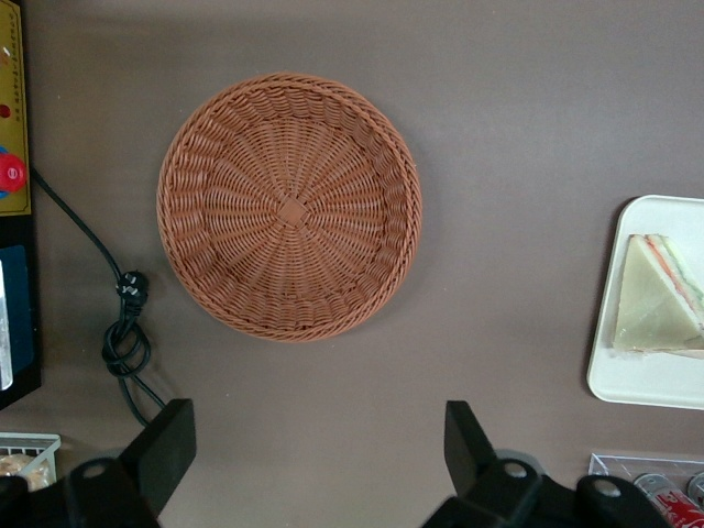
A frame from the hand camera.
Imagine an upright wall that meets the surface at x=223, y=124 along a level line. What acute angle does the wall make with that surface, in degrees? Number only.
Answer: 36
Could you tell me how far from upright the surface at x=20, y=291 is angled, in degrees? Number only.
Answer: 10
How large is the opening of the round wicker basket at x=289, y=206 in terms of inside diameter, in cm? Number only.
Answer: 27.4
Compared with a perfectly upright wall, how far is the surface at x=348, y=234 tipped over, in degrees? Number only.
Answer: 86
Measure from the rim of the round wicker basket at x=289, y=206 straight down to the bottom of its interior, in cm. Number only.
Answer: 4.7
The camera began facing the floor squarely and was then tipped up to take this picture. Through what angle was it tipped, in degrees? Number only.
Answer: 10
